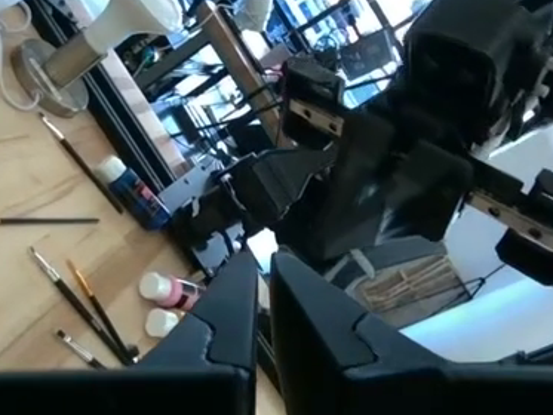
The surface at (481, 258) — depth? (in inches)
It's about 197.5 inches away.
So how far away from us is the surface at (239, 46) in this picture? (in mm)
1838 millimetres, roughly.
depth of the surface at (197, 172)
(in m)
0.730 metres or so.
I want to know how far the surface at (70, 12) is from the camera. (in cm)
Looks like 62.5 centimetres.
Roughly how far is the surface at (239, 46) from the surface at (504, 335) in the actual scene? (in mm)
About 3897 millimetres apart.
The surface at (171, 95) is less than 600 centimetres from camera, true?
Yes
